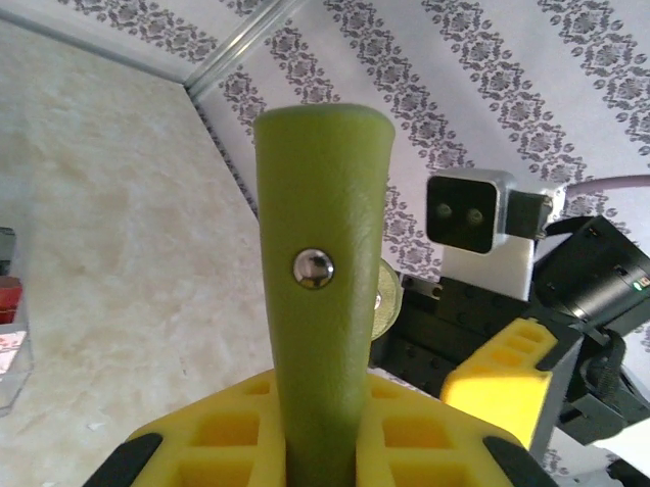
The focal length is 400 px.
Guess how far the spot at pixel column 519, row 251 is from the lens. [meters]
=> 0.206 m.
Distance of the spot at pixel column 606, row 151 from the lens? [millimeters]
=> About 615 mm.
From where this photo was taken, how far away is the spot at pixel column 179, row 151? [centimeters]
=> I'd say 66.3 cm.
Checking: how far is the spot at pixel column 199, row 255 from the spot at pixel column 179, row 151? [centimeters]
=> About 20.6 cm.
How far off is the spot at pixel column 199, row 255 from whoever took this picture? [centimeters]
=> Roughly 56.8 cm from the viewpoint.
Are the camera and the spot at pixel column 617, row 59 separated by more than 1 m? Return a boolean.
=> False
